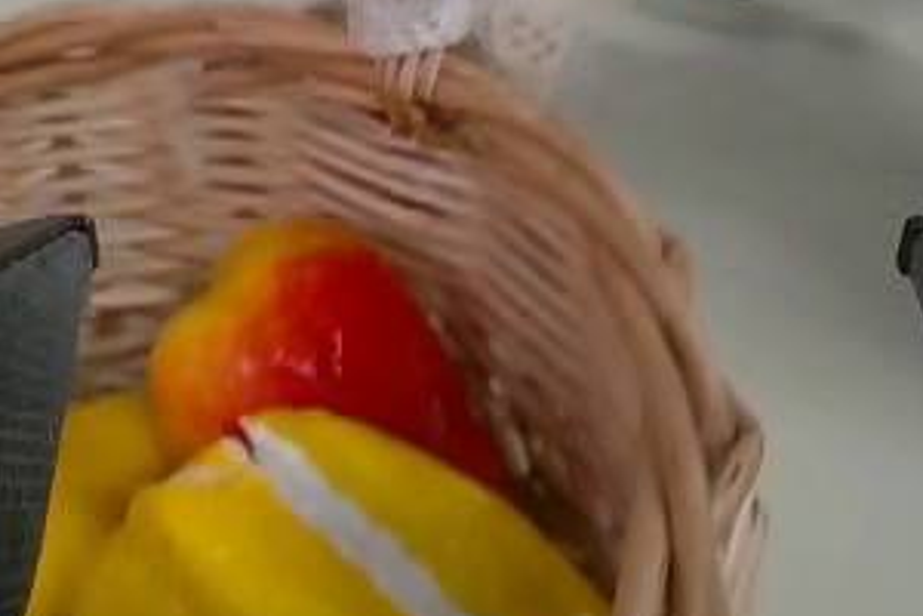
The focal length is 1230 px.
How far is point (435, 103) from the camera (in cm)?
19.9
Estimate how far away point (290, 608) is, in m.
0.166
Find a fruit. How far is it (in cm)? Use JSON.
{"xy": [306, 321], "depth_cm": 21.4}
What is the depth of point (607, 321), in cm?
18.1
